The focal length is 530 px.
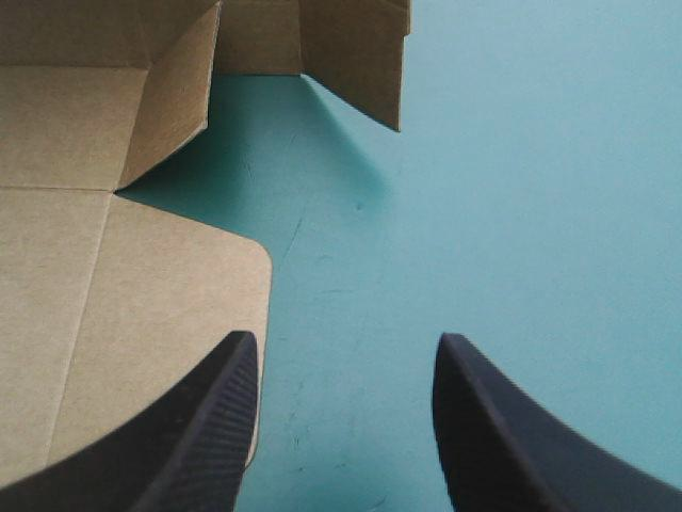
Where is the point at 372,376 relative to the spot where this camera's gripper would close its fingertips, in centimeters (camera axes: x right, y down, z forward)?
(1.5, 4.0, 14.1)

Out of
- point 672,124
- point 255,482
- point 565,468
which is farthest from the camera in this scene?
point 672,124

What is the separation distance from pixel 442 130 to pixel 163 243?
182 millimetres

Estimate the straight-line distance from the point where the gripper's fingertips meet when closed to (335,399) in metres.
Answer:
0.145

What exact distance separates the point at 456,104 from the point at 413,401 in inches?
7.54

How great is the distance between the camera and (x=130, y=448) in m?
0.073

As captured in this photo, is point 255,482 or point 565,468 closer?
point 565,468

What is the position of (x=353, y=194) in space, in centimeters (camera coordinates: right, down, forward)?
(0.8, -2.2, 31.2)

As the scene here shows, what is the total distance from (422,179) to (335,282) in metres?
0.085

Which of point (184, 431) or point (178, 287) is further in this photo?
point (178, 287)

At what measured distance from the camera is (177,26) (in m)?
0.312

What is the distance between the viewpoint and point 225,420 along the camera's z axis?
93 millimetres

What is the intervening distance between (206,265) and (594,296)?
209 mm

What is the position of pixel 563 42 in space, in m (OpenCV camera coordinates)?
(0.156, -0.133, 0.372)

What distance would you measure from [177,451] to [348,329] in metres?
0.204

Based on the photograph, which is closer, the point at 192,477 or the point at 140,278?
the point at 192,477

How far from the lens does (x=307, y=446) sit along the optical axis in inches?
9.78

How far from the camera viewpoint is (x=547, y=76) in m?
0.357

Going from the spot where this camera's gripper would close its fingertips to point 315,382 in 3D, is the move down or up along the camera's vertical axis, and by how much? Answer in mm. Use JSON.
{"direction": "down", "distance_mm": 43}

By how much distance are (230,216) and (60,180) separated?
0.099m

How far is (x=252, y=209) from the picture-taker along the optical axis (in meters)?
0.305

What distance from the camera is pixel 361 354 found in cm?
26.8

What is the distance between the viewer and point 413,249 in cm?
29.6

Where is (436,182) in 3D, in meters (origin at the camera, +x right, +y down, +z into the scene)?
(0.058, -0.029, 0.316)

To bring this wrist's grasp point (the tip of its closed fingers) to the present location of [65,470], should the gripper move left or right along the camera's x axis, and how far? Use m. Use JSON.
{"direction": "left", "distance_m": 0.036}

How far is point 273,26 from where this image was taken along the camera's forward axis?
0.321 meters

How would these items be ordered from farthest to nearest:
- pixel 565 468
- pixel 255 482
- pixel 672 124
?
pixel 672 124 → pixel 255 482 → pixel 565 468
